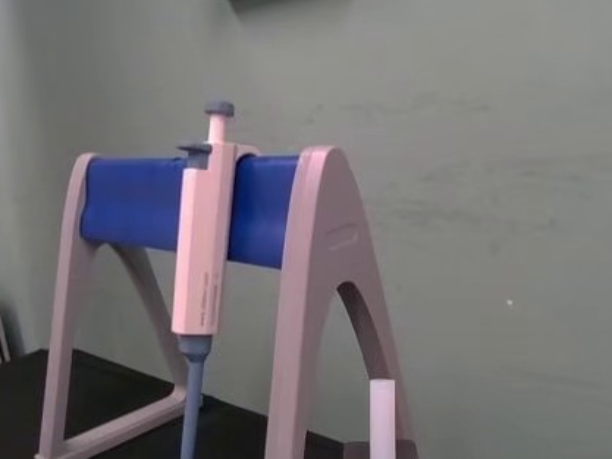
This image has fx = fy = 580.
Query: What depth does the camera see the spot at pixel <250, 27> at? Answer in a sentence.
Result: The distance between the lens and the spot at pixel <250, 27> is 0.856 m.
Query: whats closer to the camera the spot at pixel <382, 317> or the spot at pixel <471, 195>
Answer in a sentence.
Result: Between the spot at pixel <382, 317> and the spot at pixel <471, 195>, the one closer to the camera is the spot at pixel <382, 317>.
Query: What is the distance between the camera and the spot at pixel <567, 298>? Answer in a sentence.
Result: The estimated depth of the spot at pixel <567, 298> from the camera is 0.630 m.
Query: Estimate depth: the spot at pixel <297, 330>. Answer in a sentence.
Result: The camera is separated from the spot at pixel <297, 330> by 0.321 m.
